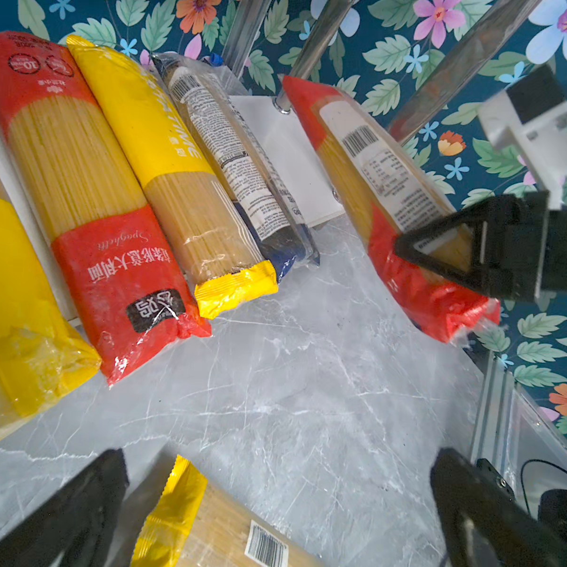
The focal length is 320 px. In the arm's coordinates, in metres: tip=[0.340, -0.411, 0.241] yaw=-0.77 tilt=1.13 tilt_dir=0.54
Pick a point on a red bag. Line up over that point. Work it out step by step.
Red bag: at (83, 172)
Spot straight below the gripper: (150, 496)
Error right in the image ≈ -0.109 m
Error up in the image ≈ 0.186 m
Image right, in the arm's axes = (cos(yaw), sin(yaw)) = (cos(-0.77), sin(-0.77)) = (0.718, -0.696)
Image up, in the arm's axes = (-sin(yaw), cos(yaw)) = (0.696, 0.718)
Move = error right · image right + error up · image up = -0.109 · (0.718, -0.696) + 0.186 · (0.696, 0.718) = (0.051, 0.209) m
Goal = tip + move = (0.340, -0.411) + (0.051, 0.209) = (0.391, -0.202) m
Length of the move = √(0.051² + 0.209²) = 0.215 m
Already lined up (within 0.02 m)? 0.215 ≥ 0.02, so no
